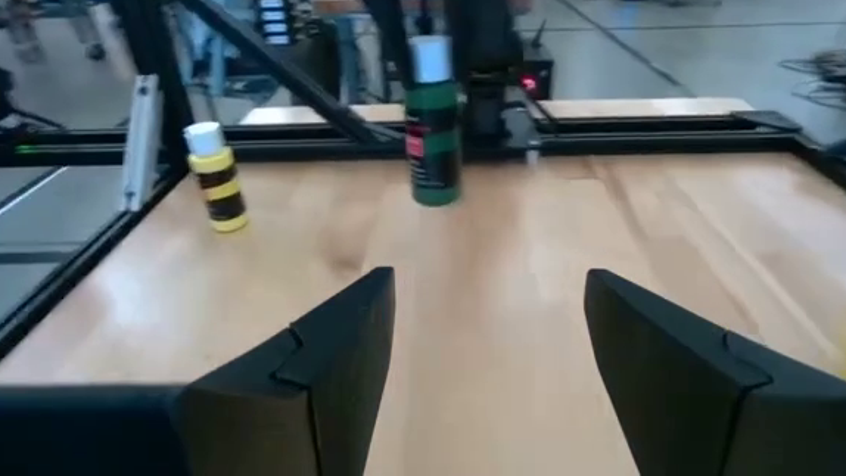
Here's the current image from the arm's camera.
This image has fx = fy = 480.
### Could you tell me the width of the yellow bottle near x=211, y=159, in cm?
3.1 cm

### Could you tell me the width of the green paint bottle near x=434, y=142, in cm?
3.0 cm

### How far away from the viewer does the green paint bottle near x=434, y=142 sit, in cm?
27.9 cm

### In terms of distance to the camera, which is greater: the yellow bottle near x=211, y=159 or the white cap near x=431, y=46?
The yellow bottle

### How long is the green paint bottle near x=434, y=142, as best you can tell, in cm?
9.9 cm

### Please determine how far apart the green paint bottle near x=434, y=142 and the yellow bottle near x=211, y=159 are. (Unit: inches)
9.4 in

